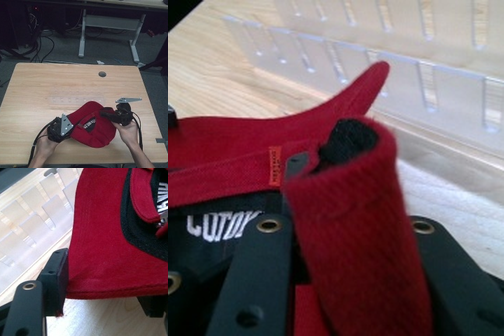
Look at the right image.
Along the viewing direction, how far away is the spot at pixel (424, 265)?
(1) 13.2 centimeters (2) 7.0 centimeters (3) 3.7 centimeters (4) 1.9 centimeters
(2) 7.0 centimeters
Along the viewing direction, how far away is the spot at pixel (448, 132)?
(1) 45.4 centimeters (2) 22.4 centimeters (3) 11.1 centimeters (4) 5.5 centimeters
(2) 22.4 centimeters
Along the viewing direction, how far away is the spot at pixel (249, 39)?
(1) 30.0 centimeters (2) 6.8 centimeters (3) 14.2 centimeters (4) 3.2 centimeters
(1) 30.0 centimeters
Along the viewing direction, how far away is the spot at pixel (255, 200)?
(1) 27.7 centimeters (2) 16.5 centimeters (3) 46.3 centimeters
(2) 16.5 centimeters
